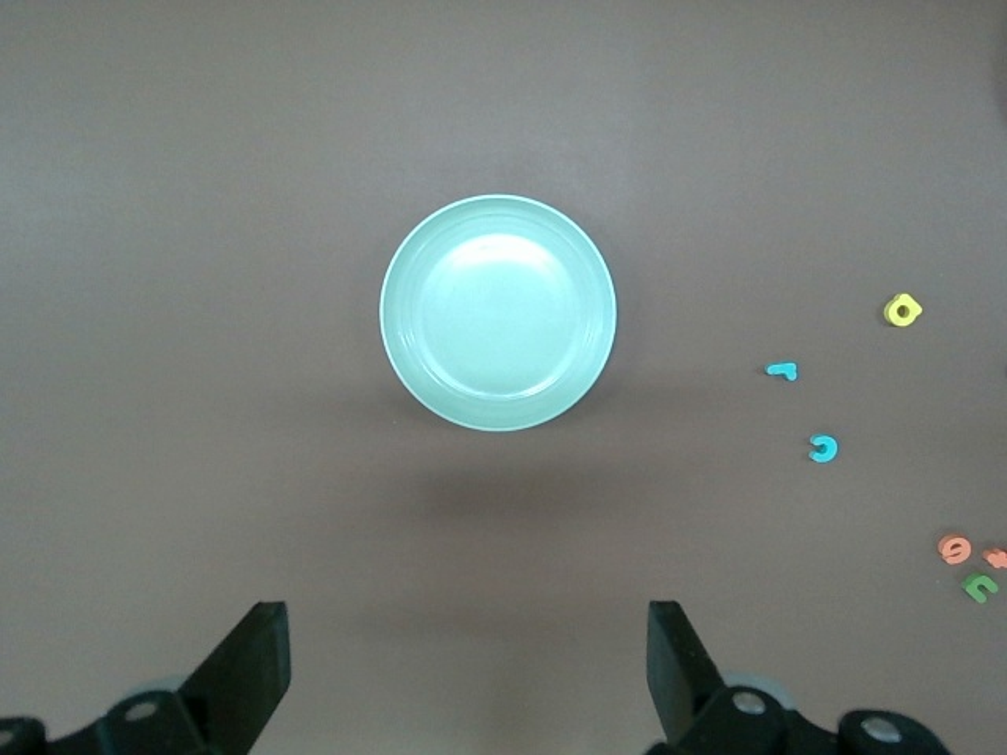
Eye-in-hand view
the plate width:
19.8 cm
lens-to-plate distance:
52.5 cm
